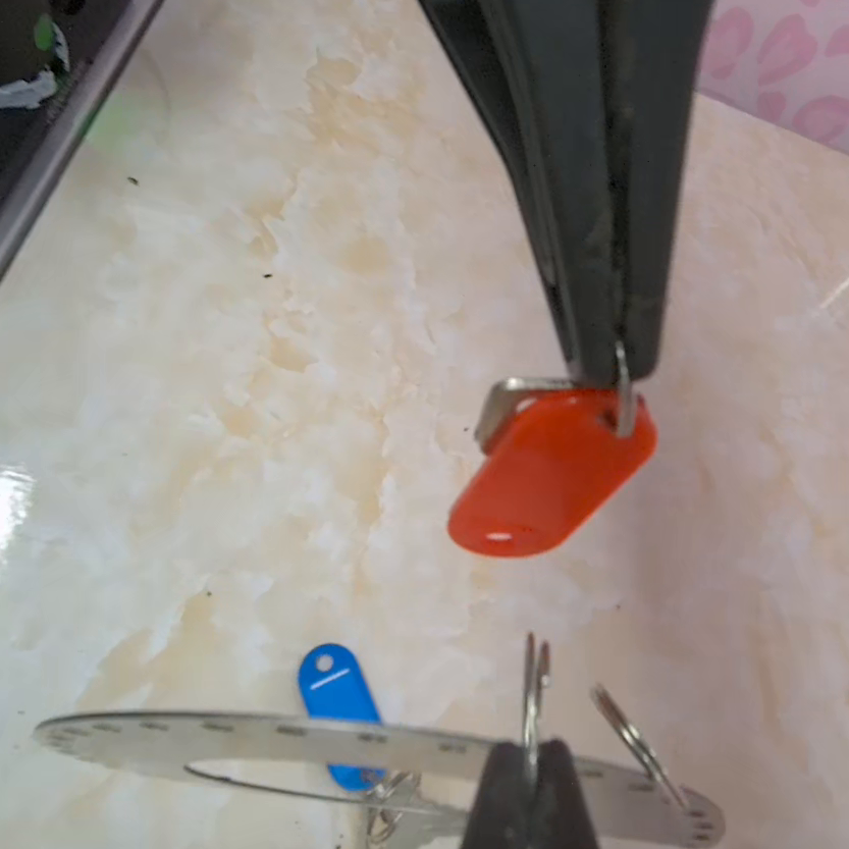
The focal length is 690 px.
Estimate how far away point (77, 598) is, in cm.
23.7
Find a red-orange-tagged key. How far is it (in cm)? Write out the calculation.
Position in the image: (551, 475)
Opposite edges: (480, 446), (617, 491)
Apparent size = sqrt((617 - 480)^2 + (491 - 446)^2) = 144 px
Real size ≈ 2.2 cm
Depth = focal length * real size / apparent size = 690 * 2.2 / 144 = 10.5 cm
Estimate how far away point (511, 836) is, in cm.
7.5
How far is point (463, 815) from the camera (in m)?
0.239
